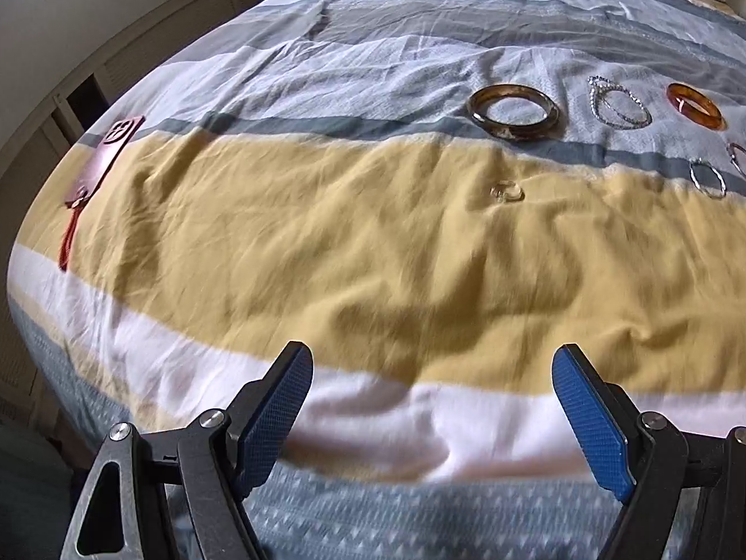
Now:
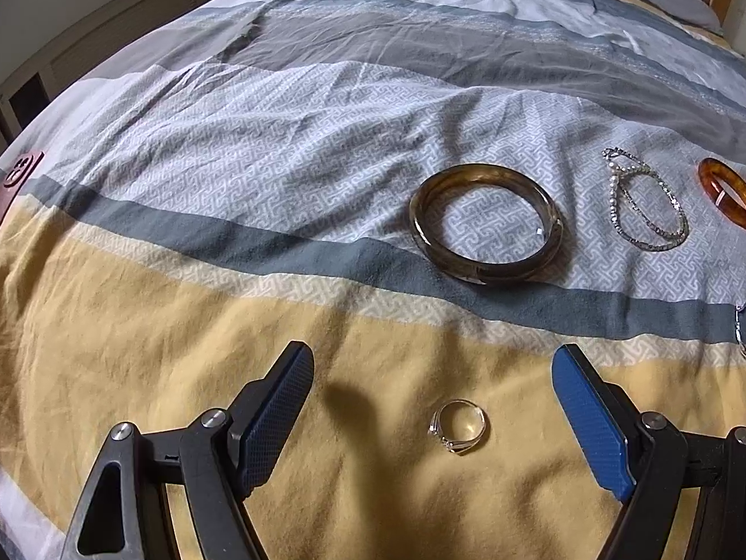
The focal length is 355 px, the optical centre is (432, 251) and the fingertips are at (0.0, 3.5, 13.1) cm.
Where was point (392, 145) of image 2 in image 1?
[451, 78]
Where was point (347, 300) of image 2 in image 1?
[439, 141]
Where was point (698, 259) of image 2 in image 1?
[656, 133]
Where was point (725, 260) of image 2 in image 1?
[680, 136]
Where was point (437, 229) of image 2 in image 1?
[484, 115]
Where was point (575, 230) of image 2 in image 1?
[567, 115]
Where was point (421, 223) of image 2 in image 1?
[475, 111]
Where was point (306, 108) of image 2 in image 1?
[388, 63]
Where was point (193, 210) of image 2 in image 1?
[327, 115]
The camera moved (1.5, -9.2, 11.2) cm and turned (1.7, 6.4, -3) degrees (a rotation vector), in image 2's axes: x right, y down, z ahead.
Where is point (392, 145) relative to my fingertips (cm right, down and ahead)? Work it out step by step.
Same point in image 1: (451, 78)
Lens distortion: too large to triangulate
Depth ≈ 19.9 cm
Right of the camera ≈ -2.3 cm
Down from the camera ≈ -6.2 cm
From the fingertips = (right, down, depth) - fingertips = (-2.3, -6.2, 19.9) - (0.0, 3.5, 13.1) = (-2.3, -9.7, 6.8) cm
Would closing now pinch that exact spot? no
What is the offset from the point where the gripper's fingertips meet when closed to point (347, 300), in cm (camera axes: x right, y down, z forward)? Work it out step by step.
Same point in image 1: (439, 141)
Lens distortion: small
Without the rotation = (439, 141) rotated by (-1.7, -6.4, 3) degrees = (405, 152)
Disparity in y = 152 - 300 = -148 px
Pixels from centre = 152 - 251 = -99 px
Depth = (focal length × move down - pixels from centre × move ahead) / disparity = (355 × (-9.2) - (-99) × 11.2) / (-148) = (-3266 - (-1108.8)) / (-148) = -2157.2 / (-148) = 14.6 cm
Right of the camera = (x - centre x) × depth / focal length = (347 - 432) × 14.6 / 355 = -3.5 cm
Down from the camera = (y - centre y) × depth / focal length = (300 - 251) × 14.6 / 355 = 2.0 cm
From the fingertips = (right, down, depth) - fingertips = (-3.5, 2.0, 14.6) - (0.0, 3.5, 13.1) = (-3.5, -1.5, 1.5) cm
Would closing now pinch that exact spot? no
